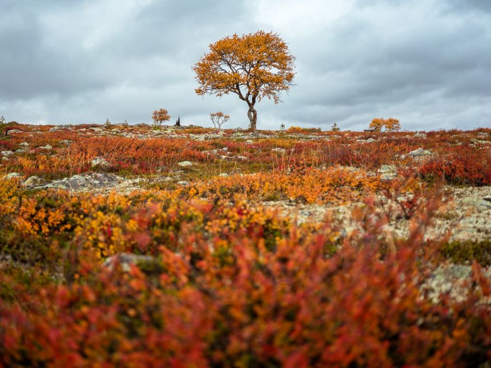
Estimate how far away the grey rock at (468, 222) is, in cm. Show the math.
Opposite edges: (459, 222), (477, 222)
Physical size: about 34.7 cm
Size in pixels = 477 - 459 = 18 px
Focal length: about 290 px
Depth = focal length * physical size / size in pixels = 290 * 34.7 / 18 = 559.1 cm
